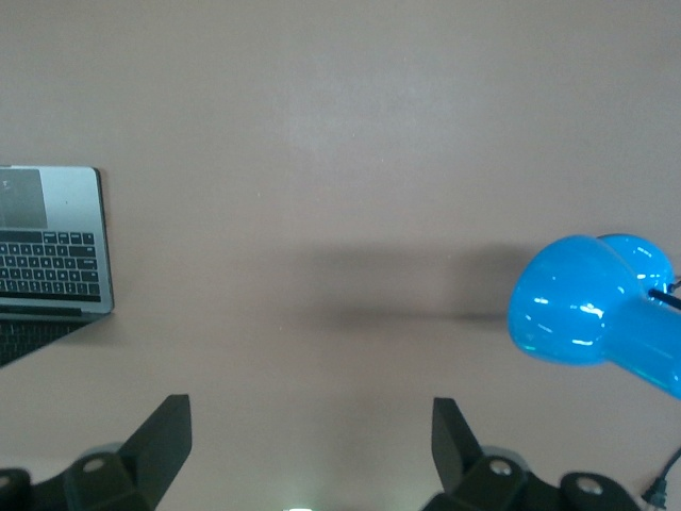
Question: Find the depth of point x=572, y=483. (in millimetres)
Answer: Maybe 97 millimetres.

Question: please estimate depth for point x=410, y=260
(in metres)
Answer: Around 0.557 metres.

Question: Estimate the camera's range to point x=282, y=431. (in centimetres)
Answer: Roughly 62.8 centimetres from the viewpoint.

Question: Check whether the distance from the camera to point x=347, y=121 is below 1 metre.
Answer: yes

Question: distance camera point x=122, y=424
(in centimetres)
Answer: 65.3 centimetres, roughly.

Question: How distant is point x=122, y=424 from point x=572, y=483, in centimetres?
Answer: My estimate is 72.1 centimetres.

